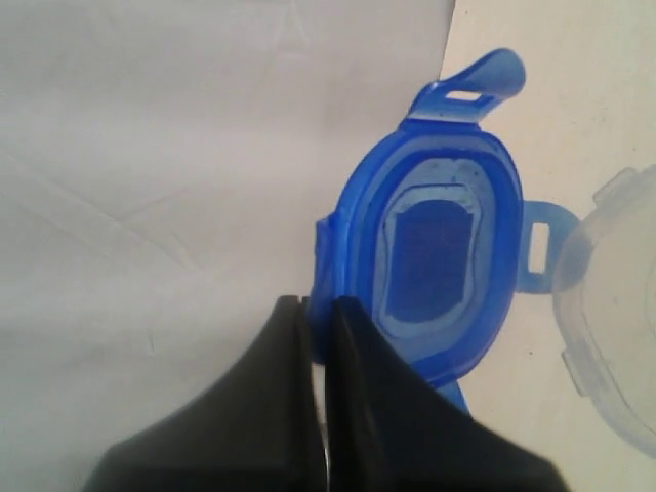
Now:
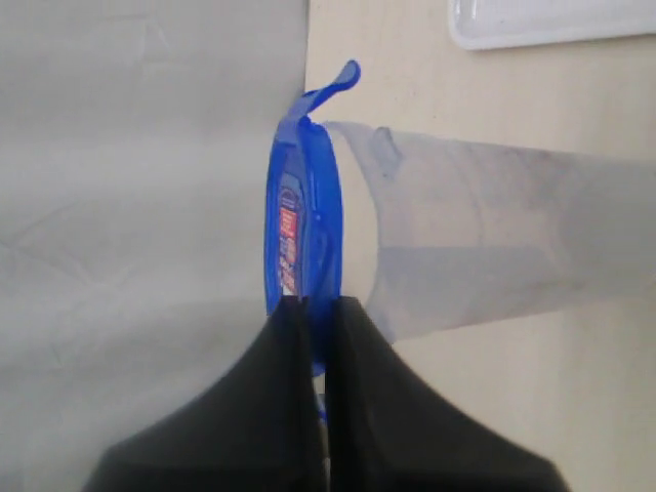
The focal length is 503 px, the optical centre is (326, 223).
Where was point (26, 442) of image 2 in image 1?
[104, 428]
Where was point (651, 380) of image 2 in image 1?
out of view
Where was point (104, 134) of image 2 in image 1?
[230, 119]
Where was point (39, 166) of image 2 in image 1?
[163, 144]
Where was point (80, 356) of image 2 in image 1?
[171, 345]
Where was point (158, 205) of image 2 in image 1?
[270, 200]
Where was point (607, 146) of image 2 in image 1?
out of view
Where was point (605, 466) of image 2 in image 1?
out of view
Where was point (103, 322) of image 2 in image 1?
[198, 314]
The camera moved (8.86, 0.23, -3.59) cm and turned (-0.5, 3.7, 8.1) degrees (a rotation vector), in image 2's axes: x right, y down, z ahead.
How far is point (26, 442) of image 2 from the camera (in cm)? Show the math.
Match in image 1: (104, 428)
Lens distortion: small
With the camera's turn undone = (104, 428) rotated by (0.5, -3.7, -8.1) degrees = (97, 461)
Parallax in x = 97 - 26 = 71 px
Pixels from centre = 97 - 326 = -229 px
Depth = (focal length * move right - pixels from centre * move ahead) / parallax = (503 * 8.86 - (-229) * (-3.59)) / 71 = (4456.58 - 822.11) / 71 = 3634.47 / 71 = 51.2 cm
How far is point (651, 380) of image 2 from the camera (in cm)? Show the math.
Match in image 1: out of view, so can't triangulate
Estimated depth ~ 24.2 cm
